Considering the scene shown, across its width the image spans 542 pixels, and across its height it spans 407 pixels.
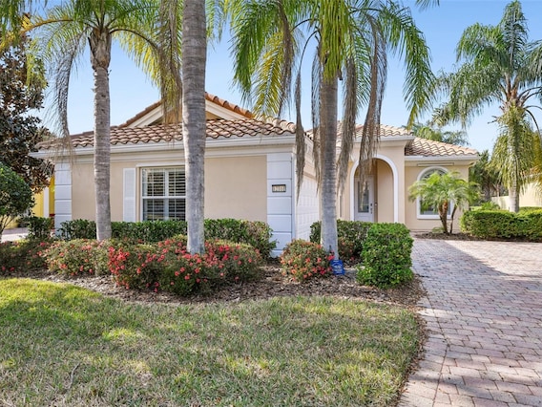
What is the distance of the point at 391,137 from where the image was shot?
16.4 metres

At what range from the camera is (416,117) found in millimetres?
7723

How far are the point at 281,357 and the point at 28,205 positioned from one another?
8751 mm

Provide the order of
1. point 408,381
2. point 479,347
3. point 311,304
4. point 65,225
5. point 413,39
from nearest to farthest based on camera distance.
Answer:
1. point 408,381
2. point 479,347
3. point 311,304
4. point 413,39
5. point 65,225

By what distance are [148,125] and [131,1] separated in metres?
5.52

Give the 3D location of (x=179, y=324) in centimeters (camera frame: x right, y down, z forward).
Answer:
(-124, 164, 461)

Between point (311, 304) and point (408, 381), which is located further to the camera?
point (311, 304)

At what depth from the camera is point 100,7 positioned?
7677 mm

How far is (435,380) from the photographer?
337 centimetres

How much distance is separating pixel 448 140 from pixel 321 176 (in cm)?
3657

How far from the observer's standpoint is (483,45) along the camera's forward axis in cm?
1445

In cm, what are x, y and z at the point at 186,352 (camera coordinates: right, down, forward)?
(-94, 164, 376)

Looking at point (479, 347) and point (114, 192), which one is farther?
point (114, 192)

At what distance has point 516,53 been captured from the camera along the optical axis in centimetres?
1447

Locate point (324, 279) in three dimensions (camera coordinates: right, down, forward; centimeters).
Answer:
(111, 157, 711)

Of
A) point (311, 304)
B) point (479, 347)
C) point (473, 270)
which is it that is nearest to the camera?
point (479, 347)

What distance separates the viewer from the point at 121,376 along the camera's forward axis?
10.7 ft

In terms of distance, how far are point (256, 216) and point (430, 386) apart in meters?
7.26

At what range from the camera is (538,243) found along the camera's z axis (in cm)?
1391

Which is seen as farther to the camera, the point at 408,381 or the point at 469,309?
the point at 469,309

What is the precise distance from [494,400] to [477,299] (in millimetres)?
3542

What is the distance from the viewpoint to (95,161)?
8236 millimetres

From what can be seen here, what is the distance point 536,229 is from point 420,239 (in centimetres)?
444
